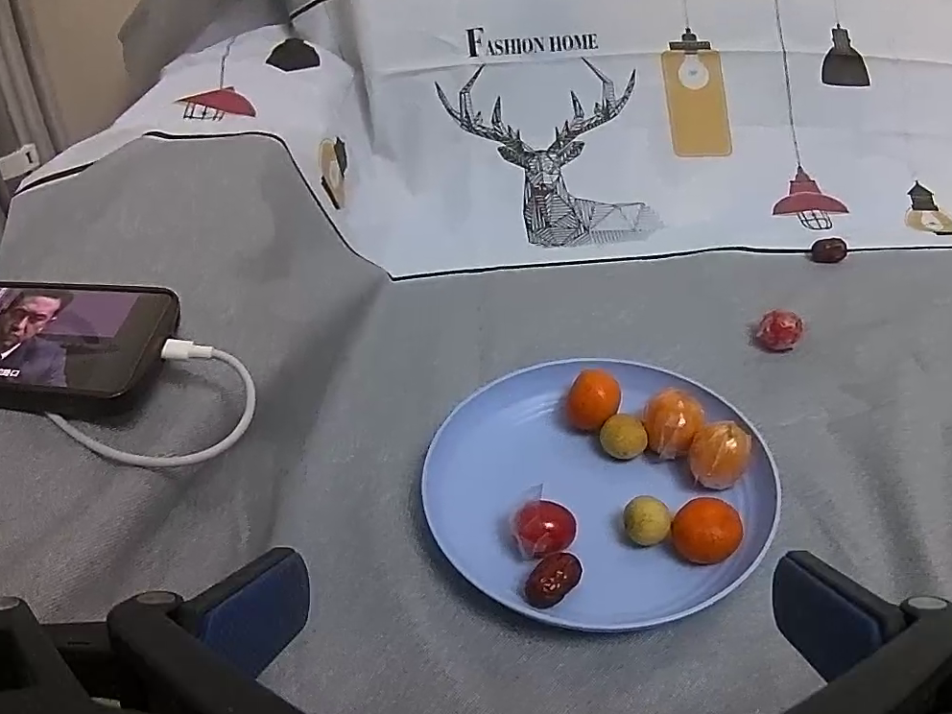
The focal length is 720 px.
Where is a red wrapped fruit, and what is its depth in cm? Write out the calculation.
Location: (542, 528)
Opposite edges: (514, 535), (574, 518)
Size in pixels = √((574 - 514)² + (535 - 518)²) = 62 px
Actual size ≈ 3.3 cm
Depth = focal length · actual size / size in pixels = 720 · 3.3 / 62 = 38.3 cm
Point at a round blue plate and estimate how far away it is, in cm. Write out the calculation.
Location: (461, 502)
Opposite edges: (422, 495), (779, 495)
Size in pixels = 779 - 422 = 357 px
Actual size ≈ 19.6 cm
Depth = focal length · actual size / size in pixels = 720 · 19.6 / 357 = 39.5 cm
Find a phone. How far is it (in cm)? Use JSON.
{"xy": [24, 348], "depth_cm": 24.8}
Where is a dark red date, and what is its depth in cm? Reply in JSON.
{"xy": [554, 579], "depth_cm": 34.4}
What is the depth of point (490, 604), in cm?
34.5
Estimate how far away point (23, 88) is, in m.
0.707
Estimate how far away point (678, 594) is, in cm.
35.0
